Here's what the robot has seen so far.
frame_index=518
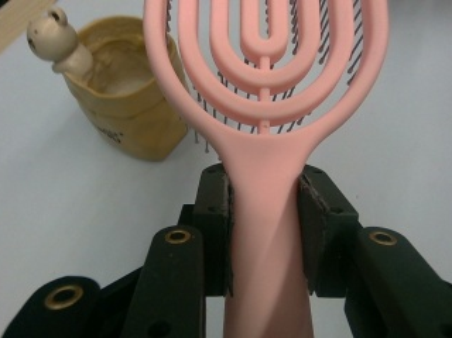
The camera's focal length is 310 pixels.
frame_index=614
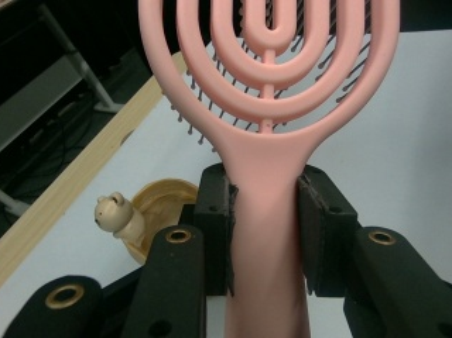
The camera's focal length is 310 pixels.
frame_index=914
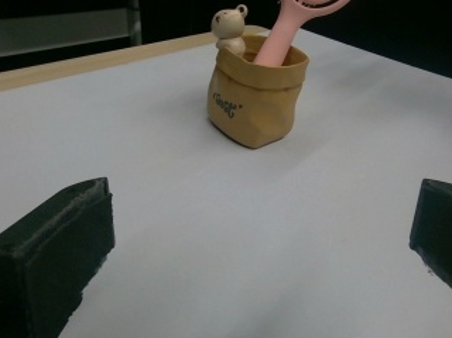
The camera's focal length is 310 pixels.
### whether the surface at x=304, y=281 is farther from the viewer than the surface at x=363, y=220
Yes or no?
no

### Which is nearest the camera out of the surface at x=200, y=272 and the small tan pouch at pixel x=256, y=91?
the surface at x=200, y=272

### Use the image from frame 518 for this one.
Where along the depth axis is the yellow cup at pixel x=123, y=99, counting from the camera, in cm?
approx. 17.9cm

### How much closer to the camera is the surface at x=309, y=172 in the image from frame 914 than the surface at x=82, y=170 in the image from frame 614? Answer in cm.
19.5cm

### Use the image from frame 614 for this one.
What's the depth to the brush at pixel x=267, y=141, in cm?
approx. 8.1cm

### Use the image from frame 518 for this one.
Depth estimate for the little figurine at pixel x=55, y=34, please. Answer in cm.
approx. 17.4cm

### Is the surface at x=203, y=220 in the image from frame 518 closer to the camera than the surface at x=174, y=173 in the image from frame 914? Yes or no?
yes

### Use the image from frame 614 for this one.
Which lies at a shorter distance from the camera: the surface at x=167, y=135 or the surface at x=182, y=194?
the surface at x=182, y=194

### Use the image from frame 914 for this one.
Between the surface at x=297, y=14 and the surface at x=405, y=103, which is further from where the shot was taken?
the surface at x=405, y=103

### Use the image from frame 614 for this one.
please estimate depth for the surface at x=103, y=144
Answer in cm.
approx. 48.7cm

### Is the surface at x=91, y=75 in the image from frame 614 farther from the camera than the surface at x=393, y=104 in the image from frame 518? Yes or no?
yes

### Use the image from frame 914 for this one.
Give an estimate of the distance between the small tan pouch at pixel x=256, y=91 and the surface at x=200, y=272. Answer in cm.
approx. 14.2cm

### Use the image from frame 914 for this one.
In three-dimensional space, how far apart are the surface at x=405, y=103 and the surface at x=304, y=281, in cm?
approx. 32.8cm

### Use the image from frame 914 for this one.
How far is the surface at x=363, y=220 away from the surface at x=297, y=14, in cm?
approx. 17.6cm

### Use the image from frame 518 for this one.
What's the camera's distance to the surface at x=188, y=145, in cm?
approx. 25.0cm

